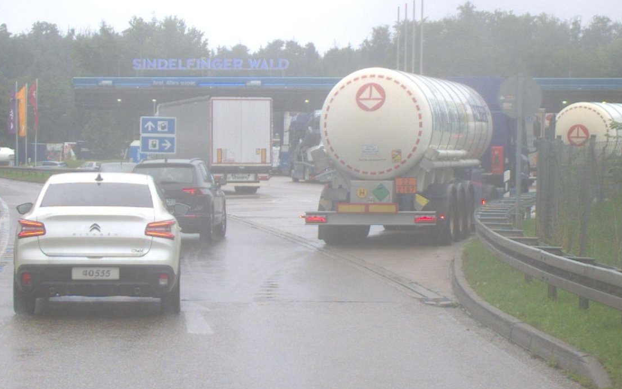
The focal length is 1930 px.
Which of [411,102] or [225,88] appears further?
[225,88]

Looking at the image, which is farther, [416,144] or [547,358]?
[416,144]

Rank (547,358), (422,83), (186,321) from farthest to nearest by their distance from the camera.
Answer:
(422,83), (186,321), (547,358)

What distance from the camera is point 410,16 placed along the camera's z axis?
35173 mm

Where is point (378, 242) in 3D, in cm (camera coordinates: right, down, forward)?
(121, 87, 3516)

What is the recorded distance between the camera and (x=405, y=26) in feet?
116

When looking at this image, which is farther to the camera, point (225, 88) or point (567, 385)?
point (225, 88)

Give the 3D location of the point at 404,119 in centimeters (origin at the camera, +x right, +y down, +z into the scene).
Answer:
(169, -136, 3514)

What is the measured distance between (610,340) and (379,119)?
63.2 ft

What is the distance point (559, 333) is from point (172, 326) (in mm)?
3997

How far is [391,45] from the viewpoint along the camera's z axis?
35.3 metres

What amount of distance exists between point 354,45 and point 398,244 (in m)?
3.72

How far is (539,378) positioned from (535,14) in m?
20.7

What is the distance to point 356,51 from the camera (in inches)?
1393

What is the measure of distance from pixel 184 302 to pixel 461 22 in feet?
54.8

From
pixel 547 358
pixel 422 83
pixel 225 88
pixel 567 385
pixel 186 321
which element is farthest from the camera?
pixel 225 88

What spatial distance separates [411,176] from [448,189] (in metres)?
0.73

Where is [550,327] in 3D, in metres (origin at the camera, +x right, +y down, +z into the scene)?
(2.23, 1.23, 18.10)

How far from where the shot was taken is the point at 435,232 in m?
35.1

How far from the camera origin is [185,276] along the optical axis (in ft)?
63.4

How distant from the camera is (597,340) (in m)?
16.6

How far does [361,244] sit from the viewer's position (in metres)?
35.1

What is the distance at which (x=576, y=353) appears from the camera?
51.8 ft
